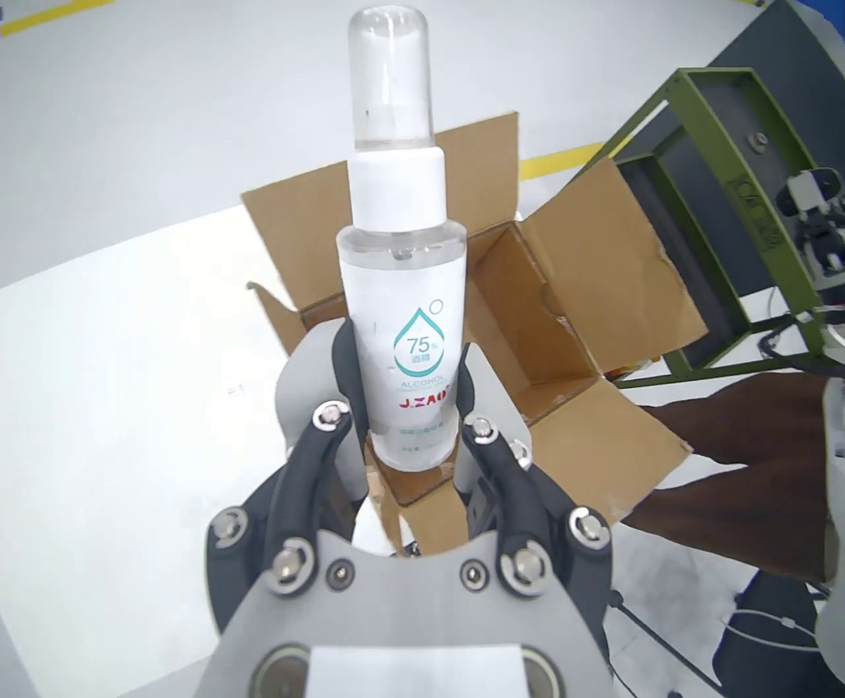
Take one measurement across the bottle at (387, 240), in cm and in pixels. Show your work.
Real size ≈ 3.9 cm
Edges: (338, 247), (465, 230)
Apparent size = √((465 − 338)² + (247 − 230)²) = 128 px
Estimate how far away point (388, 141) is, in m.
0.081
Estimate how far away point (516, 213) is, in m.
0.398
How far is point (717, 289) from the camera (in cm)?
96.9
